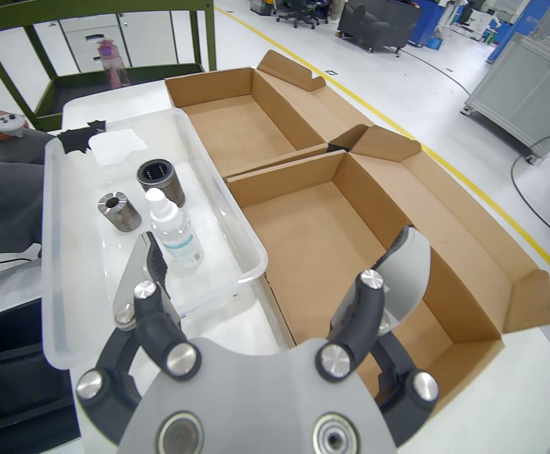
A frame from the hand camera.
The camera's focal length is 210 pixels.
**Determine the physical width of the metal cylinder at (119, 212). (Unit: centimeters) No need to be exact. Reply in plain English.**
The metal cylinder at (119, 212) is approximately 4cm in width.

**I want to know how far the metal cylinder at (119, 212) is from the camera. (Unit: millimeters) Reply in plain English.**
In this image, the depth of the metal cylinder at (119, 212) is roughly 277mm.

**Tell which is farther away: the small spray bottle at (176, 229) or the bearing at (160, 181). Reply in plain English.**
Of the small spray bottle at (176, 229) and the bearing at (160, 181), the camera is farther from the bearing.

